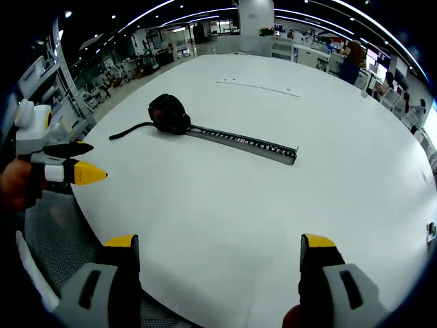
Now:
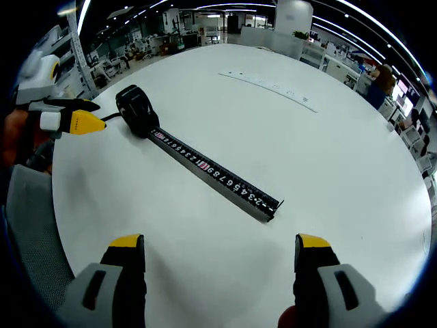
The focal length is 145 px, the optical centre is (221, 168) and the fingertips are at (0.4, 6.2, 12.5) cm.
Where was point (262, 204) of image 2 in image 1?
[286, 153]
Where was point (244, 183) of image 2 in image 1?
[271, 144]
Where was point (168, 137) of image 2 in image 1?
[205, 130]
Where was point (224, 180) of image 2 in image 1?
[258, 145]
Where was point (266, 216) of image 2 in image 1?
[291, 158]
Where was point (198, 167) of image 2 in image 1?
[238, 142]
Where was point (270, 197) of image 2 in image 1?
[289, 148]
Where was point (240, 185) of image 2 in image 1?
[269, 146]
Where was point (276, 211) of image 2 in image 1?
[295, 157]
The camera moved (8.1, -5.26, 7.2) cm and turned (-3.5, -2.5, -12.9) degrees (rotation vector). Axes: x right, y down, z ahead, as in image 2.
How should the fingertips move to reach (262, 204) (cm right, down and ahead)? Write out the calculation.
Match in image 1: (286, 153)
Lens distortion: small
Corrected for the turn = (286, 153) rotated by (3.5, 2.5, 12.9) degrees = (297, 160)
Disparity in y = 160 − 204 = -44 px
Pixels from centre = 160 − 168 = -8 px
Depth = (focal length × move down − pixels from centre × move ahead) / disparity = (145 × (-5.26) − (-8) × 7.2) / (-44) = (-762.7 − (-57.6)) / (-44) = -705.1 / (-44) = 16.0 cm
Right of the camera ≈ 4.9 cm
Down from the camera ≈ 4.2 cm
From the fingertips = (right, down, depth) − fingertips = (4.9, 4.2, 16.0) − (0.4, 6.2, 12.5) = (4.5, -2.0, 3.5) cm
If I closed now, would that point be between the fingertips? no
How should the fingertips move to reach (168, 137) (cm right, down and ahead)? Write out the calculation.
Match in image 1: (205, 130)
Lens distortion: small
Corrected for the turn = (205, 130) rotated by (3.5, 2.5, 12.9) degrees = (221, 119)
Disparity in x = 221 − 168 = 53 px
Pixels from centre = 221 − 221 = 0 px
Depth = (focal length × move right − pixels from centre × move ahead) / disparity = (145 × 8.1 − 0 × 7.2) / 53 = (1174.5 − 0) / 53 = 1174.5 / 53 = 22.2 cm
Right of the camera ≈ -8.4 cm
Down from the camera ≈ -5.0 cm
From the fingertips = (right, down, depth) − fingertips = (-8.4, -5.0, 22.2) − (0.4, 6.2, 12.5) = (-8.8, -11.2, 9.7) cm
If I closed now, would that point be between the fingertips? no
